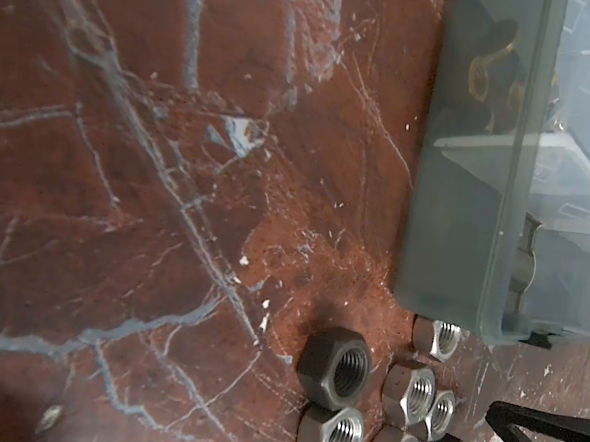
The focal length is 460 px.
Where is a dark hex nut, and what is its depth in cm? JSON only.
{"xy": [334, 366], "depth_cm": 15.2}
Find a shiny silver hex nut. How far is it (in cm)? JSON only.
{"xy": [411, 380], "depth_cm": 19.6}
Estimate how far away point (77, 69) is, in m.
0.095
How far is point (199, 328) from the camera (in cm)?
12.6
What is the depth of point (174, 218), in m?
0.116
